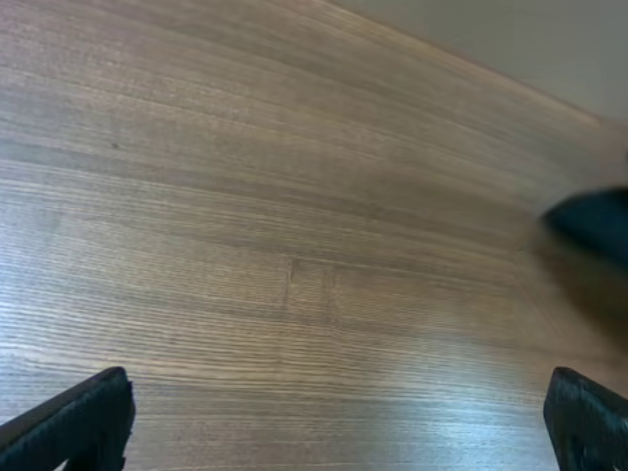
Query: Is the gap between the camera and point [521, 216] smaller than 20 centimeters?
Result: no
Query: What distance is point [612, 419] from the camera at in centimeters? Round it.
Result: ~7 centimeters
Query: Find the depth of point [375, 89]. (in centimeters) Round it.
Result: ~44 centimeters
